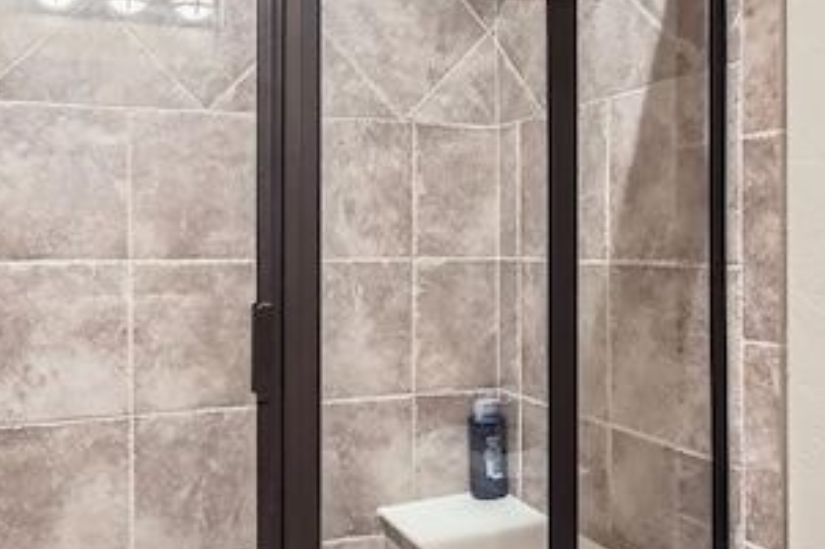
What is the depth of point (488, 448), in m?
1.80
